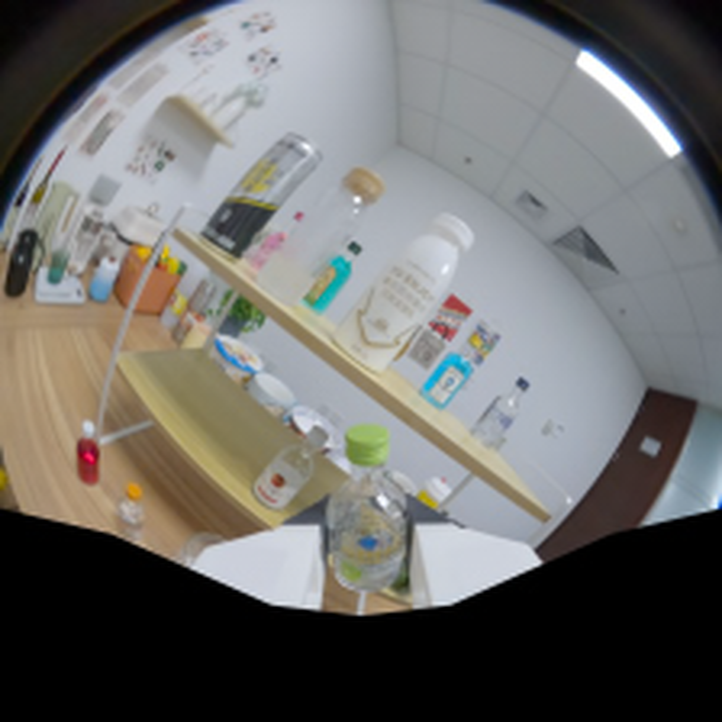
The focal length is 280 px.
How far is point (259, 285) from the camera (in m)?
0.224
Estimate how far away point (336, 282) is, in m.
0.330
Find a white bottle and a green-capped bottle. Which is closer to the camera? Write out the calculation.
White bottle: pixel (407, 291), depth ≈ 20.6 cm
Green-capped bottle: pixel (369, 523), depth ≈ 9.5 cm
Comparison: 9.5 < 20.6
Answer: green-capped bottle
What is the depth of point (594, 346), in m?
1.837
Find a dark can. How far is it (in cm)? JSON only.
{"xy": [259, 198], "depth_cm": 21.7}
